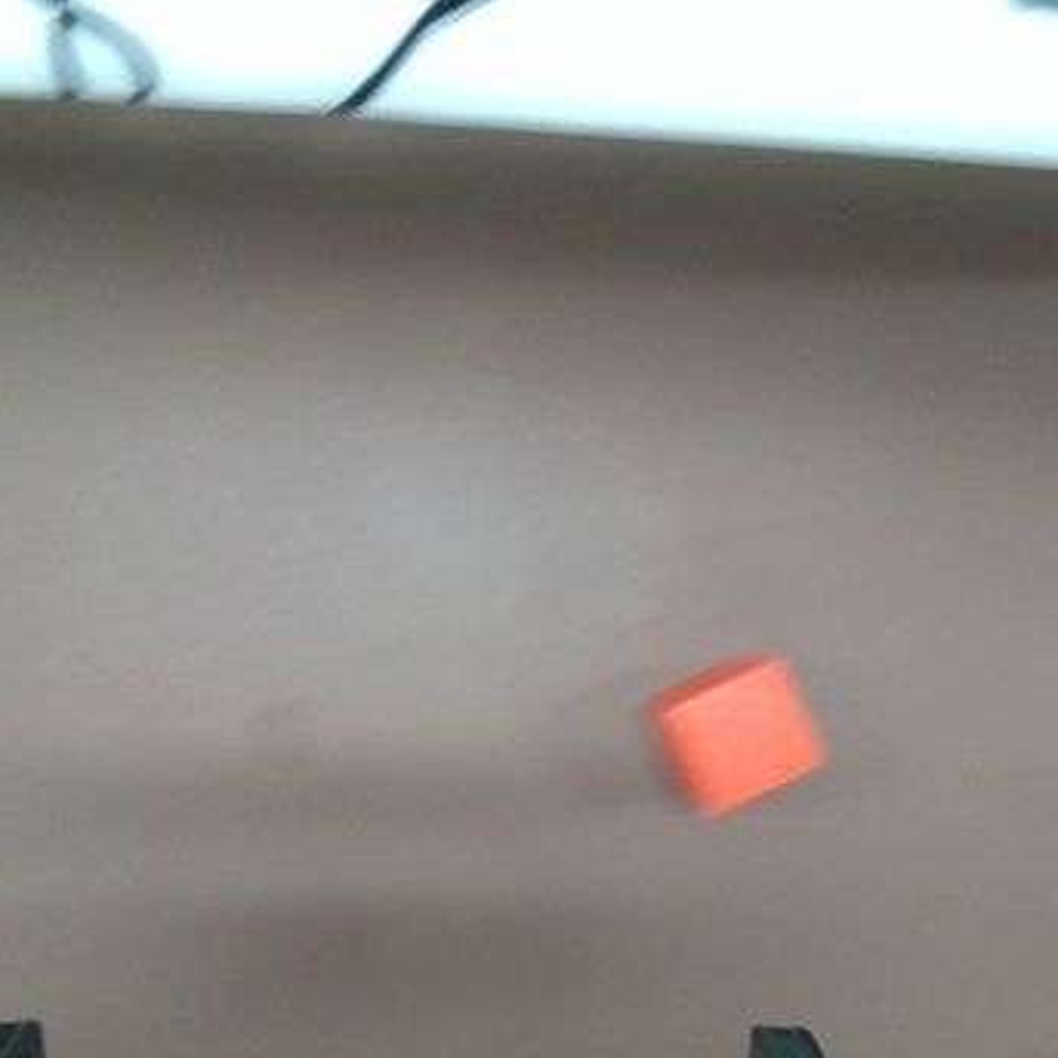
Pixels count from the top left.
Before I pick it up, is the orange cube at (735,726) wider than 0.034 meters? yes
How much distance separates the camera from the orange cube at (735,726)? 49.5 centimeters
